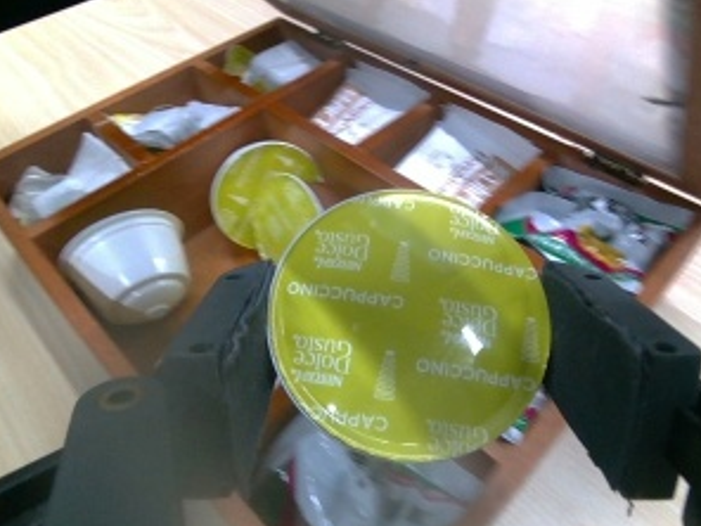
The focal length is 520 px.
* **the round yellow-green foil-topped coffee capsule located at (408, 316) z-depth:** 0.086 meters
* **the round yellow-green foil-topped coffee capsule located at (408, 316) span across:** 0.047 meters
